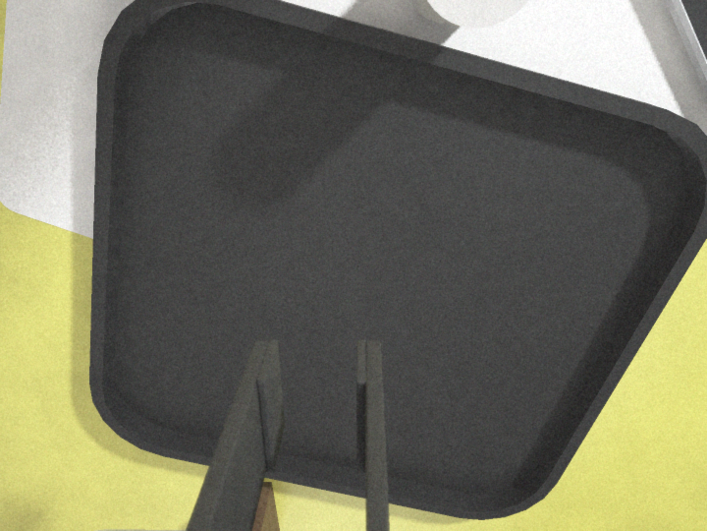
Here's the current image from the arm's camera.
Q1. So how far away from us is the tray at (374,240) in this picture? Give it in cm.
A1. 23.5 centimeters

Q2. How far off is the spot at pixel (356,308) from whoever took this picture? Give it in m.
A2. 0.251 meters

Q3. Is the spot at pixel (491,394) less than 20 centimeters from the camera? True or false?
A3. false

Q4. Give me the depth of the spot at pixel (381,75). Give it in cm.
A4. 20.4 centimeters

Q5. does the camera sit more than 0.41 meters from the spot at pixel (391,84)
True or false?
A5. false

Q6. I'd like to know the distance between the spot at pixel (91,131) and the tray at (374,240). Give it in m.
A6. 0.131 meters

